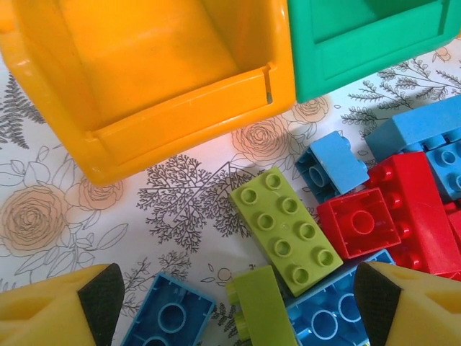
Is the small blue brick near (331, 163) down or up from the lime green eight-stud brick near (287, 231), going by the image? Return JSON.
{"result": "up"}
With the square red brick near (358, 222) as the fixed target, is the small blue brick near (331, 163) moved down or up in the image? Return JSON.
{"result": "down"}
Which horizontal direction in the frame should the gripper slide to get away from the square red brick near (358, 222)? Return JSON.
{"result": "left"}
To end up at the lime green eight-stud brick near (287, 231), should the square red brick near (358, 222) be nudged left or right? Return JSON.
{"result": "left"}
Is the small blue brick near (331, 163) left of the robot's gripper in this frame? Return JSON.
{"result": false}
